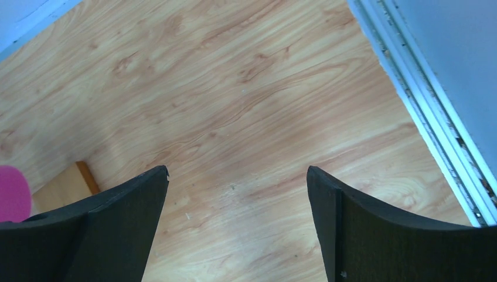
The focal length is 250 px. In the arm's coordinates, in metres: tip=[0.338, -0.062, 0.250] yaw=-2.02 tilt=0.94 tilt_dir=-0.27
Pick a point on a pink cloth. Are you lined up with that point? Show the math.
Pink cloth: pixel (14, 187)
Where the gripper would land if it went straight down: (279, 160)
Gap right in the picture ≈ -0.252 m
Gap up in the picture ≈ -0.025 m
Picture right, in the arm's axes = (cos(yaw), sin(yaw)) = (cos(-2.02), sin(-2.02)) = (-0.434, -0.901)
Picture up, in the arm's axes = (-sin(yaw), cos(yaw)) = (0.901, -0.434)
Move = gap right × picture right + gap up × picture up = -0.252 × (-0.434, -0.901) + (-0.025) × (0.901, -0.434) = (0.087, 0.238) m
Target = tip + move = (0.338, -0.062) + (0.087, 0.238) = (0.425, 0.176) m
Distance to move = √(0.087² + 0.238²) = 0.253 m
Lined up (within 0.02 m)? 0.253 ≥ 0.02, so no
